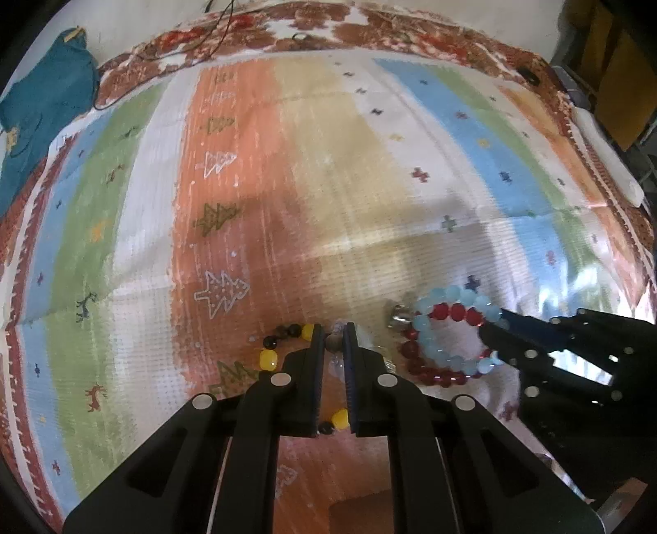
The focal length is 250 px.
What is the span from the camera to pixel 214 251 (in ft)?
0.593

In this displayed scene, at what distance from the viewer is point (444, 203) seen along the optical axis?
0.704 ft

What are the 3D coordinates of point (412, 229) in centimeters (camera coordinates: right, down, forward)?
(6.5, -3.5, 20.0)

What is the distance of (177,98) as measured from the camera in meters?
0.256

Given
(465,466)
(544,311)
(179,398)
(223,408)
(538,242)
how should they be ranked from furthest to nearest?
(538,242) → (544,311) → (179,398) → (223,408) → (465,466)

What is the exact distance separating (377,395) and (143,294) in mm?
187

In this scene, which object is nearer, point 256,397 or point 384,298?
point 256,397

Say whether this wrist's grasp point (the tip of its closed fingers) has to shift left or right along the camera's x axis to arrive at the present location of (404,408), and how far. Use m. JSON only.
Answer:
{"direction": "right", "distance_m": 0.021}

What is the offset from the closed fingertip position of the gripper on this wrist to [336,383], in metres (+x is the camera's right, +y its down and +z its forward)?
(0.002, 0.039, 0.025)

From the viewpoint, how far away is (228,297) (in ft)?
0.555

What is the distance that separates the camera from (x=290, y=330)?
16.4 centimetres

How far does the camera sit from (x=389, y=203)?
209mm

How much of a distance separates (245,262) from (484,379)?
20.7cm

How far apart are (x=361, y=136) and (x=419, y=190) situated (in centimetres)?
8.8

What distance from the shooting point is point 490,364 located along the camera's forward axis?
0.140 metres

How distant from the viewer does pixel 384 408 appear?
0.069 m

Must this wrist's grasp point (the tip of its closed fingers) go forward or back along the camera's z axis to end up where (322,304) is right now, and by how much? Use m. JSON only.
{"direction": "forward", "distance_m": 0.044}

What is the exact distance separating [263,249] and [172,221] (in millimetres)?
92

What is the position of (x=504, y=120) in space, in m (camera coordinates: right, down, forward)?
(0.323, -0.283, 0.329)

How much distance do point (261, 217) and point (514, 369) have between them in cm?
25.0

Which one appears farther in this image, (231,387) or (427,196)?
(427,196)

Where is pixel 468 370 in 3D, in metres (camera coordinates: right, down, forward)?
(0.095, 0.069, 0.148)

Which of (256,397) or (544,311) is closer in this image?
(256,397)

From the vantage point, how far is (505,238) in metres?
0.208

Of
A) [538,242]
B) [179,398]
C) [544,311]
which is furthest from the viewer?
[538,242]

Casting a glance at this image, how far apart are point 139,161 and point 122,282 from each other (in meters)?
0.154

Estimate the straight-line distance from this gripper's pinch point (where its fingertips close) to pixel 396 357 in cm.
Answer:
6.1
